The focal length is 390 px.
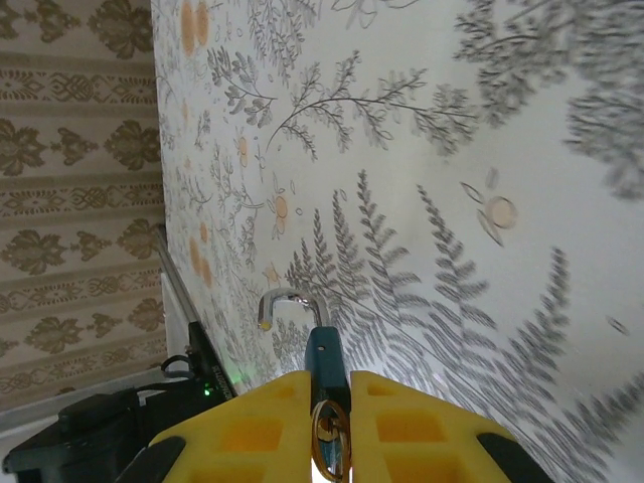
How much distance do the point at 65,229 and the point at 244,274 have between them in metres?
0.394

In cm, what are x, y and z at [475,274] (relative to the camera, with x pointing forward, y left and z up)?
(10.5, -4.0, -0.9)

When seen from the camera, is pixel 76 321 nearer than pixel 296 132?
No

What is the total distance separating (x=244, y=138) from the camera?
0.234m

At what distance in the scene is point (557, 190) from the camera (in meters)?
0.083

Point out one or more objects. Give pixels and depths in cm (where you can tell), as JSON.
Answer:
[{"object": "small dark teal padlock", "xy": [324, 347], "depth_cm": 10.5}, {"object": "brass ring", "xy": [331, 443]}]

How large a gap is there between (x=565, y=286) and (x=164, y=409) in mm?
327

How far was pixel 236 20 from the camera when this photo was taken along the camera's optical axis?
21.6cm

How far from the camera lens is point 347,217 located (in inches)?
6.00

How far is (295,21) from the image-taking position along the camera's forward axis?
0.164 meters

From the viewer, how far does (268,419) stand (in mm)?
70

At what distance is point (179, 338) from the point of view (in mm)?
534

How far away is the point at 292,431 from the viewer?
2.57 inches

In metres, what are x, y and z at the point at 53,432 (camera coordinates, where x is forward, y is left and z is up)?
(0.286, 0.199, -0.140)

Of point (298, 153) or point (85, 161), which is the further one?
point (85, 161)

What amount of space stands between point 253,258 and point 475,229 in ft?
0.561

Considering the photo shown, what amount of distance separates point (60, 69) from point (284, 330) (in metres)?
0.440

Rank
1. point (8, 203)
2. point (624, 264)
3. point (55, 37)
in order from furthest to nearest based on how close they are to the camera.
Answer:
point (8, 203) → point (55, 37) → point (624, 264)
